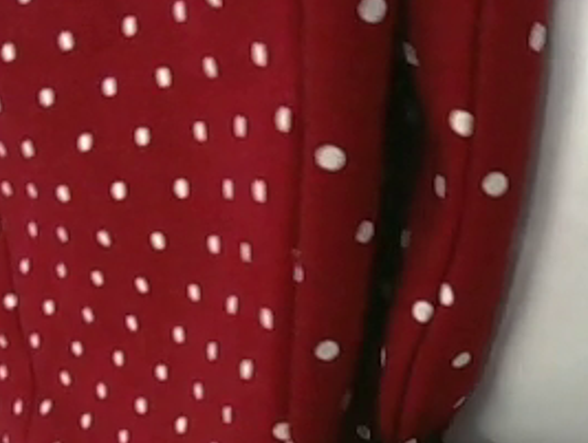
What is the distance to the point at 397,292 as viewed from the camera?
0.13m

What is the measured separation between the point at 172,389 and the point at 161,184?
44 mm

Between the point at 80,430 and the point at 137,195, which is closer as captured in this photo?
the point at 137,195

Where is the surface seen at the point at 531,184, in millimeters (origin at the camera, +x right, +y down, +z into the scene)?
(31, -5, 114)

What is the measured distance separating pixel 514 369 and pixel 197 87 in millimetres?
68

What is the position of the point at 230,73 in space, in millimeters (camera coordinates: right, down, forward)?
(-9, -22, 140)

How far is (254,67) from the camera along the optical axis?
0.14 m

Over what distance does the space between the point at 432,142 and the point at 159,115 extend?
0.190 feet

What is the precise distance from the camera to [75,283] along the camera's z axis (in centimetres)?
19.7

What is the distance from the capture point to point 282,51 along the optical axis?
128mm

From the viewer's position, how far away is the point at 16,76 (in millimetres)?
186

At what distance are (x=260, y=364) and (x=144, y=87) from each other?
2.05 inches

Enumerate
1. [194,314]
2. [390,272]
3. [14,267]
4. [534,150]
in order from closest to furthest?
[534,150]
[390,272]
[194,314]
[14,267]

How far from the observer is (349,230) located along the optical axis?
5.19 inches

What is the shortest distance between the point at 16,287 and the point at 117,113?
68 millimetres

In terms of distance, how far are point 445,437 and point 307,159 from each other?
0.05 metres

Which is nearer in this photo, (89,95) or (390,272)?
(390,272)

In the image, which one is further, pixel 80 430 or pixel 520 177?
pixel 80 430

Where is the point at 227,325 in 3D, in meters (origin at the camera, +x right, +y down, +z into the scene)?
(-0.012, 0.019, 0.159)

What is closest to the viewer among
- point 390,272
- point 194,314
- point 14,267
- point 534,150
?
point 534,150

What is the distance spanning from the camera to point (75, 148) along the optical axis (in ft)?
0.59

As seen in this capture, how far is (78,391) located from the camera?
0.21 meters

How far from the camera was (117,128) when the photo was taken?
0.17 metres
